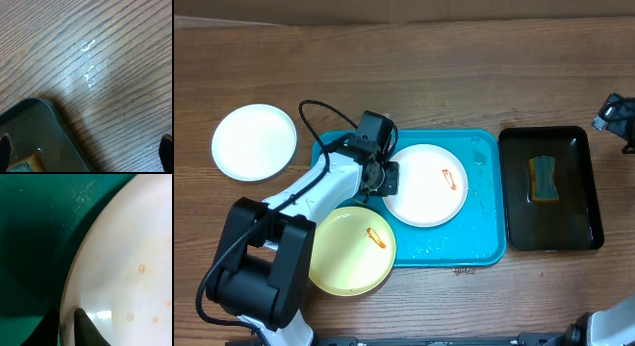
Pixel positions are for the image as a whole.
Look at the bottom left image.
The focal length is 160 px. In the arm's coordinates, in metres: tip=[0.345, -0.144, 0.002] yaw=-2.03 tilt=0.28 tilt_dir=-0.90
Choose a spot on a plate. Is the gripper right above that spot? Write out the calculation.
Plate: at (152, 260)
Going straight down, the gripper lands at: (64, 315)
Error right in the picture: about 0.056 m
Error up in the picture: about 0.033 m
Picture right, in the arm's axes = (cos(yaw), sin(yaw)) = (cos(-2.03), sin(-2.03)) = (-0.443, -0.896)
Picture up, in the arm's axes = (-sin(yaw), cos(yaw)) = (0.896, -0.443)
Move = error right * picture right + error up * picture up = 0.056 * (-0.443, -0.896) + 0.033 * (0.896, -0.443) = (0.005, -0.065) m
Goal = tip + move = (0.345, -0.144) + (0.005, -0.065) = (0.350, -0.209) m
Distance to move = sqrt(0.005^2 + (-0.065)^2) = 0.065 m
Lined up (within 0.02 m)? 0.065 >= 0.02, so no
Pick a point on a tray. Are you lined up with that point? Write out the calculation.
Tray: at (142, 250)
Going straight down, the gripper lands at: (64, 315)
Error right in the picture: about 0.048 m
Error up in the picture: about 0.040 m
Picture right, in the arm's axes = (cos(yaw), sin(yaw)) = (cos(-2.03), sin(-2.03)) = (-0.443, -0.896)
Picture up, in the arm's axes = (-sin(yaw), cos(yaw)) = (0.896, -0.443)
Move = error right * picture right + error up * picture up = 0.048 * (-0.443, -0.896) + 0.040 * (0.896, -0.443) = (0.015, -0.061) m
Goal = tip + move = (0.345, -0.144) + (0.015, -0.061) = (0.360, -0.205) m
Distance to move = sqrt(0.015^2 + (-0.061)^2) = 0.063 m
Lined up (within 0.02 m)? 0.063 >= 0.02, so no
